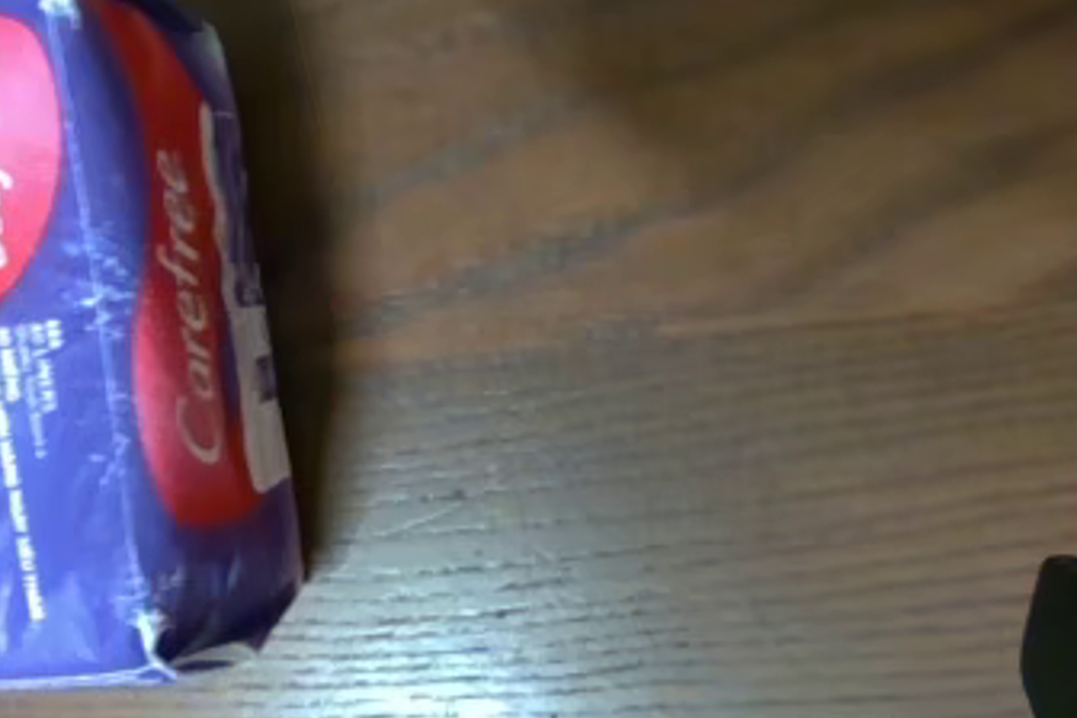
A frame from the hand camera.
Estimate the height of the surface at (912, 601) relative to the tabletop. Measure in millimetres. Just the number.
0
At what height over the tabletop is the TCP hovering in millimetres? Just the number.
110
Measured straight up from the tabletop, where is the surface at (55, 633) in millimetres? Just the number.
55
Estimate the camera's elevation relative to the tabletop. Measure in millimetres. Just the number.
200
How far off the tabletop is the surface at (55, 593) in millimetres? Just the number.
55
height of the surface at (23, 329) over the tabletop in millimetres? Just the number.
56
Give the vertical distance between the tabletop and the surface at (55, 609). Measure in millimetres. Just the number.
55
